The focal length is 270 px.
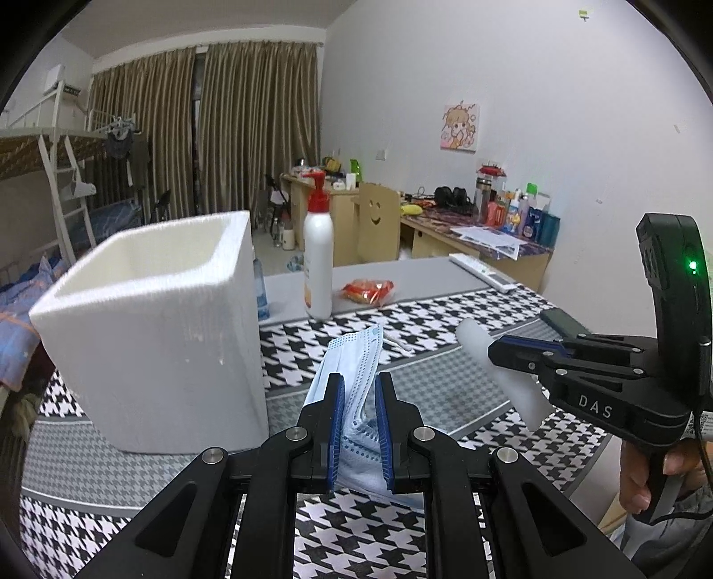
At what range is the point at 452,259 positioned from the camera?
0.64 metres

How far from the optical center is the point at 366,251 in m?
1.41

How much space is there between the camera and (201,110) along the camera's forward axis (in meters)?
2.35

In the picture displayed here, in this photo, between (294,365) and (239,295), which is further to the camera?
(294,365)

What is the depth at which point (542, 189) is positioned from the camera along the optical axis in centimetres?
97.5

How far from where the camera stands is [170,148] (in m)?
2.41

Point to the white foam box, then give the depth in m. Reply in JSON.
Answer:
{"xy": [155, 338], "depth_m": 0.126}

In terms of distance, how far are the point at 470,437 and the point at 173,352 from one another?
26.1 centimetres

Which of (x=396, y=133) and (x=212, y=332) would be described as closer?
(x=212, y=332)

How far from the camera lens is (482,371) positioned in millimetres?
315

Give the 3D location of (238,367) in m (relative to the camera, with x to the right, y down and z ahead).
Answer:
(-0.074, 0.036, 0.157)

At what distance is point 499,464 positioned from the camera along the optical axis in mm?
62

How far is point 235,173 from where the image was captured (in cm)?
303.4

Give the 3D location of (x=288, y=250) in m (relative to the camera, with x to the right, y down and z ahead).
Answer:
(-0.729, -0.617, 2.745)

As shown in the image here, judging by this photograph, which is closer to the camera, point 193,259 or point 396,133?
point 193,259

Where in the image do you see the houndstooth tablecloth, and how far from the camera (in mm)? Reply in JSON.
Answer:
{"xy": [445, 311], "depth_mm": 436}

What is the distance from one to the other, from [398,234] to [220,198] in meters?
3.04

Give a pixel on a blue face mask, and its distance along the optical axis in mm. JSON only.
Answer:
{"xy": [357, 356], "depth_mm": 149}

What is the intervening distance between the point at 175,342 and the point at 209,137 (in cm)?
377.7

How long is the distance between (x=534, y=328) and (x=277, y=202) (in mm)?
3021
